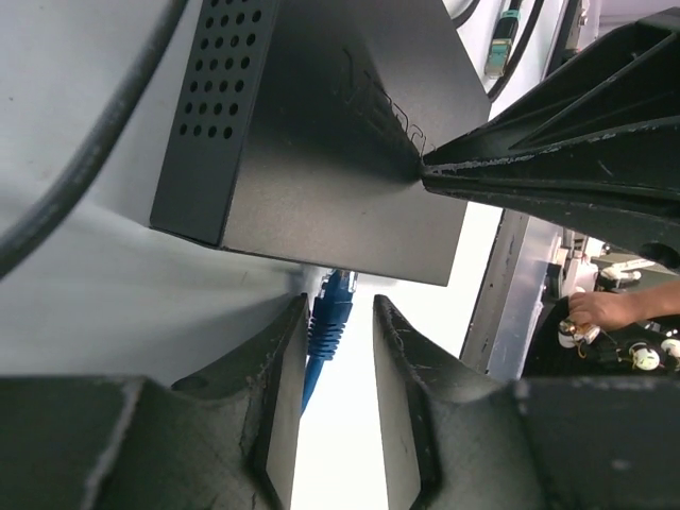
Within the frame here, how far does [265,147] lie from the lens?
0.297 ft

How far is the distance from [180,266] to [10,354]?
1.55 inches

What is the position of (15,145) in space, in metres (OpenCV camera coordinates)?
(-0.059, -0.020, 0.074)

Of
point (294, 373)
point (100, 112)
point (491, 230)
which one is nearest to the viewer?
point (100, 112)

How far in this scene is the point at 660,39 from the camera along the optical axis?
4.71 inches

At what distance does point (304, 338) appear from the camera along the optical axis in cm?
13.3

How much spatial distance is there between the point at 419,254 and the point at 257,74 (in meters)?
0.11

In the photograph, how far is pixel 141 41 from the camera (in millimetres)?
88

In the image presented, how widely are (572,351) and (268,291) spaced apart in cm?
91.2

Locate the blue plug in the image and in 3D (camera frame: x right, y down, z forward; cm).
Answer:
(328, 320), at (-0.5, 2.2, 14.8)

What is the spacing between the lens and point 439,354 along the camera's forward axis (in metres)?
0.10

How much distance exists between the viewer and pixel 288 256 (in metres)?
0.10

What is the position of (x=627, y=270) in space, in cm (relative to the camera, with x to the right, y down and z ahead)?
(74.9, 3.2, 108.6)

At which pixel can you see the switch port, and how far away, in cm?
(342, 261), 12.7 cm

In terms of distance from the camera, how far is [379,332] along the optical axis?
0.11 meters

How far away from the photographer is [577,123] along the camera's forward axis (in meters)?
0.13

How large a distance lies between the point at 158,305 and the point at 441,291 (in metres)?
0.22

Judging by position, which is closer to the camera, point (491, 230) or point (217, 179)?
point (217, 179)

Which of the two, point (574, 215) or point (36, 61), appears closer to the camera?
point (36, 61)
